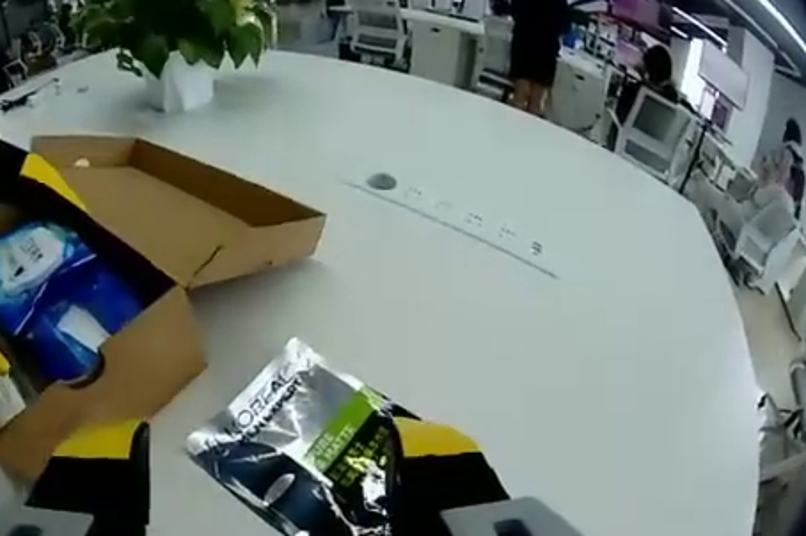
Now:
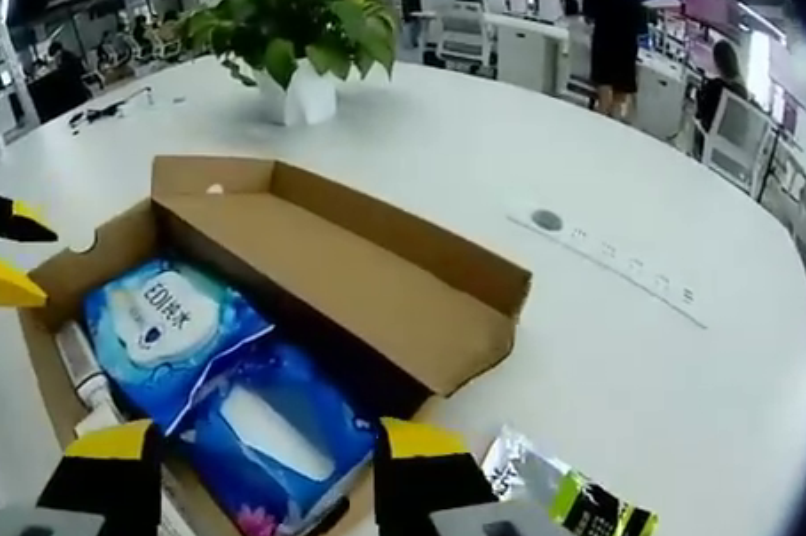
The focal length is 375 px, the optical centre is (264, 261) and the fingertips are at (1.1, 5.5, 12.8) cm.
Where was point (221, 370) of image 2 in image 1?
[56, 287]
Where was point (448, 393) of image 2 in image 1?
[188, 284]
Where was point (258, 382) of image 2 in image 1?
[81, 294]
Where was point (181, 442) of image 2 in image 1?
[26, 340]
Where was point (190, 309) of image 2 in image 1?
[45, 250]
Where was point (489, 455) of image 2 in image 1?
[270, 365]
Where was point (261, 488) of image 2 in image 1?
[64, 360]
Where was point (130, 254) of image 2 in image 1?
[13, 217]
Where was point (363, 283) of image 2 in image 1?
[168, 223]
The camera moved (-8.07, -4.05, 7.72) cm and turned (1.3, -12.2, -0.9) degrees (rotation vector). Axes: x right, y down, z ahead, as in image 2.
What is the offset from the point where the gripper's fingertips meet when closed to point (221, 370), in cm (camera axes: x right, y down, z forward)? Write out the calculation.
In image 1: (56, 287)
Lens distortion: significant, but it mostly cancels in the depth
Without the rotation = (56, 287) rotated by (-1.3, 12.2, 0.9) degrees = (150, 291)
Parallax in y = 291 - 370 = -79 px
Pixels from centre = 291 - 261 = 30 px
Depth = (focal length * move down - pixels from centre * move ahead) / parallax = (375 * (-4.05) - 30 * 7.72) / (-79) = (-1518.75 - 231.6) / (-79) = -1750.35 / (-79) = 22.2 cm
Right of the camera ≈ -2.6 cm
Down from the camera ≈ 6.7 cm
Offset = (right, down, depth) - fingertips = (-2.6, 6.7, 22.2) - (1.1, 5.5, 12.8) = (-3.7, 1.2, 9.4) cm
Between the fingers? no
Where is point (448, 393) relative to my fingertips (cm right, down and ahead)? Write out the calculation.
In image 1: (188, 284)
Lens distortion: too large to triangulate
Depth by eye ≈ 14.6 cm
Right of the camera ≈ 8.2 cm
Down from the camera ≈ 5.9 cm
Offset = (right, down, depth) - fingertips = (8.2, 5.9, 14.6) - (1.1, 5.5, 12.8) = (7.1, 0.4, 1.8) cm
Between the fingers? no
